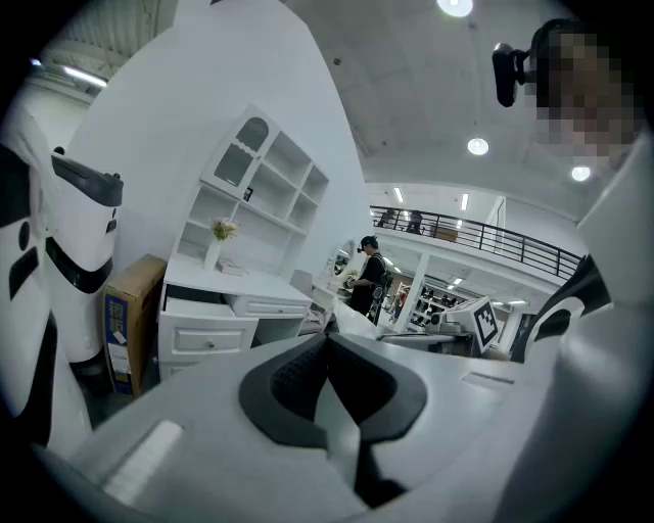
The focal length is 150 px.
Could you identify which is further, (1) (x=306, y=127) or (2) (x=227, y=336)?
(1) (x=306, y=127)

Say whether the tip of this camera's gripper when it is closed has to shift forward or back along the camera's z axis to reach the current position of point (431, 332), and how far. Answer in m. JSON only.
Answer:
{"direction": "forward", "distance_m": 0.096}

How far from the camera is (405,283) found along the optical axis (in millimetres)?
4833

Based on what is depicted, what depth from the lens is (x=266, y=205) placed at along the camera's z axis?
135.0 centimetres

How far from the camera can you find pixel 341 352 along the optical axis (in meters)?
0.09

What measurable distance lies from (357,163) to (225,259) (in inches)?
87.48

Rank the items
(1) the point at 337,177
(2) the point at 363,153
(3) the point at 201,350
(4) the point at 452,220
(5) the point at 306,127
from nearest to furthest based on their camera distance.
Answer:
(3) the point at 201,350
(5) the point at 306,127
(1) the point at 337,177
(4) the point at 452,220
(2) the point at 363,153

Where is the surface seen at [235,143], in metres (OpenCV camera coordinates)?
(-0.617, -0.777, 0.795)

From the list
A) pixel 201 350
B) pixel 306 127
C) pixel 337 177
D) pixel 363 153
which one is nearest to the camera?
pixel 201 350

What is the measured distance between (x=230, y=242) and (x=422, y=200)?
6.12 metres

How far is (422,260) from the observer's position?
3999 millimetres

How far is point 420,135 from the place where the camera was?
343.5cm

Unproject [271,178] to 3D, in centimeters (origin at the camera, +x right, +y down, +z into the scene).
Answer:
(-49.7, -71.4, 121.9)

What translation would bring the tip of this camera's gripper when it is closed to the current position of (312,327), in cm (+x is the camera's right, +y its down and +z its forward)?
(-17.6, 67.4, 144.9)

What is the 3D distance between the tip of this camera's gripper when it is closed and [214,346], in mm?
681

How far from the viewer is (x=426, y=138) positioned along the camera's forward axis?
3432 mm

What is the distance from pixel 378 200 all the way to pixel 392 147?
6.733 feet

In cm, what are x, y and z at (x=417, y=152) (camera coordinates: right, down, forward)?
(298.3, -356.8, 411.2)

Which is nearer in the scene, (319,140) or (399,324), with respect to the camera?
(319,140)

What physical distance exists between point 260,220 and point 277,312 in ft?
2.85

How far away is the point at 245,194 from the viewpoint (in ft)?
3.87

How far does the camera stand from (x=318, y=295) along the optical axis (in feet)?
6.59

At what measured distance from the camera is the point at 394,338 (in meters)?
0.18

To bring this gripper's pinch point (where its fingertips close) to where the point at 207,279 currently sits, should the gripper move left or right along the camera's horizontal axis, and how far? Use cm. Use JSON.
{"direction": "left", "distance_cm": 67.4}

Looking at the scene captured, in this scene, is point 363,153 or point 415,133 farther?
point 363,153

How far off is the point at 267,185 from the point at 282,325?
135.7 cm

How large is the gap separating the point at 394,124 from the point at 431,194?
2808 mm
